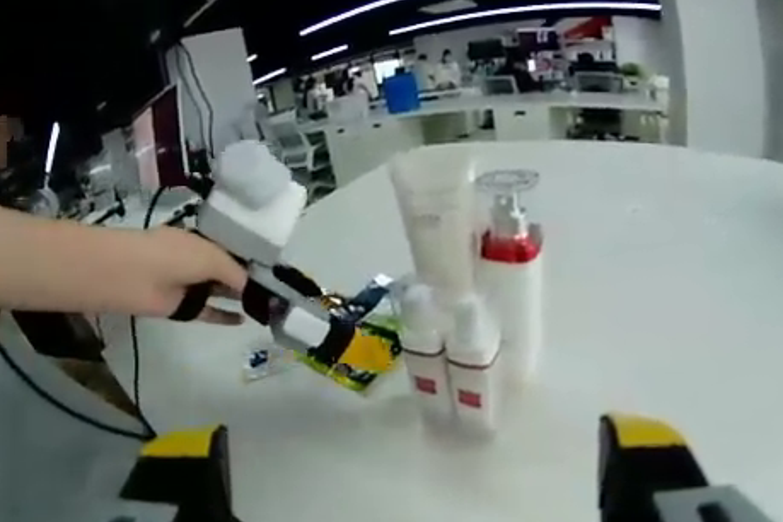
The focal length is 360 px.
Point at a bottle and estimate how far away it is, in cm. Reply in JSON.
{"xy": [475, 335], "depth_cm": 18.8}
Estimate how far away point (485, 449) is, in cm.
22.6
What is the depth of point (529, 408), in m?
0.25
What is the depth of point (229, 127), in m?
4.03
